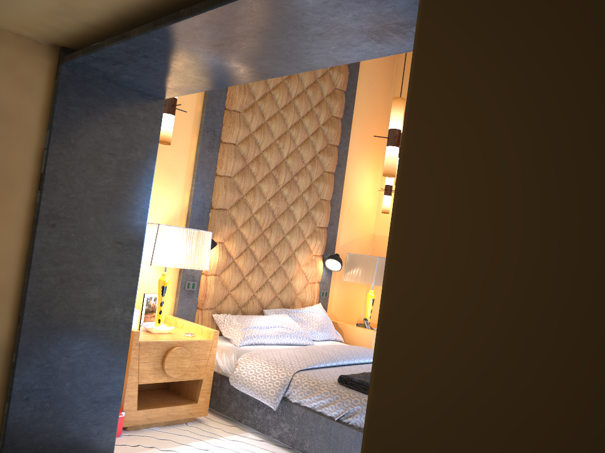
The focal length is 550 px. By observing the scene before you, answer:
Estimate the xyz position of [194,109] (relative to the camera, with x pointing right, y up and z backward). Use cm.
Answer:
(-91, 99, -470)

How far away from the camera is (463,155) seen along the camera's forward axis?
0.49 m

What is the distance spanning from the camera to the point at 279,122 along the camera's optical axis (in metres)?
5.25

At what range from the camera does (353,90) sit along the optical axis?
6.05 meters

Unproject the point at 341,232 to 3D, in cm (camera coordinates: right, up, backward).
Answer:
(44, -6, -614)

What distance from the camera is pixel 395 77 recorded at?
6630mm

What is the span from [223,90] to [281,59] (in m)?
2.74

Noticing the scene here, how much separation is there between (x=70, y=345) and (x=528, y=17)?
281cm

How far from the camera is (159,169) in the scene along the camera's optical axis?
4.49m

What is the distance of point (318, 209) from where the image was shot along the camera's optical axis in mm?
5718

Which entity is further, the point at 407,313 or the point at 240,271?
the point at 240,271

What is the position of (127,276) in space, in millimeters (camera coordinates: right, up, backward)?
(-948, -272, -2998)

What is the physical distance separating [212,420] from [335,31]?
325cm

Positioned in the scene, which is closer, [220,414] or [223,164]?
[220,414]

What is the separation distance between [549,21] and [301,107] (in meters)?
5.11

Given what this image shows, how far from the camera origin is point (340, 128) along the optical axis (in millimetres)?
5887

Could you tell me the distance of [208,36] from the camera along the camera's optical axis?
81.2 inches

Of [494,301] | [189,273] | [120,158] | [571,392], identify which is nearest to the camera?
[571,392]

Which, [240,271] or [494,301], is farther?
[240,271]

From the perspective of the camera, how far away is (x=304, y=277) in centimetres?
563

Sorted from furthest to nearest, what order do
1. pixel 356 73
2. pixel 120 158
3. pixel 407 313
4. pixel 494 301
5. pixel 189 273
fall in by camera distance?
pixel 356 73, pixel 189 273, pixel 120 158, pixel 407 313, pixel 494 301

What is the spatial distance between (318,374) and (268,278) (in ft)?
5.36

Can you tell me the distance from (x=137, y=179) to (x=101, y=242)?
1.28ft
